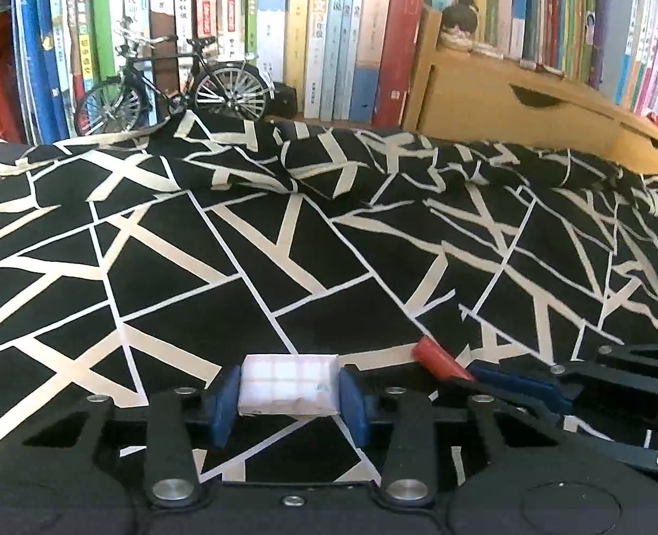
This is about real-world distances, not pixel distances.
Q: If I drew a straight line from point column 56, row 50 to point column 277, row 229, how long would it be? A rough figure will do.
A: about 249 mm
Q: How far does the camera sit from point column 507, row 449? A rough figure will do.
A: about 68 mm
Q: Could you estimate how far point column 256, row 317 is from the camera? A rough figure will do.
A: about 200 mm
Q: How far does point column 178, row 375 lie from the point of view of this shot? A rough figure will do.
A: about 170 mm
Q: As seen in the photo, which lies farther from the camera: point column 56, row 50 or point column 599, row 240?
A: point column 599, row 240
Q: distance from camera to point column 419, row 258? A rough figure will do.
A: about 248 mm
